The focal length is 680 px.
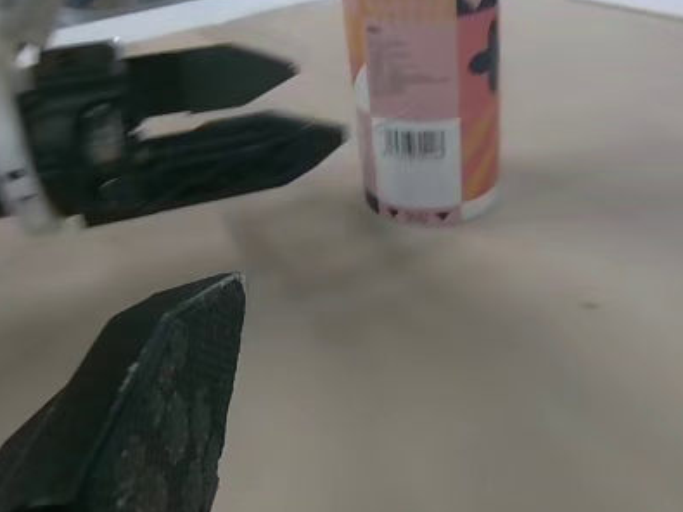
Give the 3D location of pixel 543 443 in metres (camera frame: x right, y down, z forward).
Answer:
(0.057, 0.053, 0.185)

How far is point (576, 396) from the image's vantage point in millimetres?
198

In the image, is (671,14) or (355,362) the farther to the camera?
(671,14)

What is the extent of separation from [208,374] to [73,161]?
0.17 m

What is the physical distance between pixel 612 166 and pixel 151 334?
0.29 meters

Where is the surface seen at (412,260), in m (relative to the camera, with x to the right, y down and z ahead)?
(0.029, 0.002, 0.274)

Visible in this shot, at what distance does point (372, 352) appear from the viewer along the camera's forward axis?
9.05 inches

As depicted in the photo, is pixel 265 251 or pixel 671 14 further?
pixel 671 14

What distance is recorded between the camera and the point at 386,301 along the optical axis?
0.25 m

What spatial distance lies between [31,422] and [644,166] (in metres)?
0.31

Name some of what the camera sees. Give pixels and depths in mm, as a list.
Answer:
- upright tube (417, 28): 257 mm

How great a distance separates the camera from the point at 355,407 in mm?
209

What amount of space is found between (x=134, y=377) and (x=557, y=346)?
176mm

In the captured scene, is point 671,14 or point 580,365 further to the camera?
point 671,14

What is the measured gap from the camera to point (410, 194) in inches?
11.69

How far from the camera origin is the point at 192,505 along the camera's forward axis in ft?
0.27

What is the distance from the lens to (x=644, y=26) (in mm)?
513

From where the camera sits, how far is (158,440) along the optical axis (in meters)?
0.07
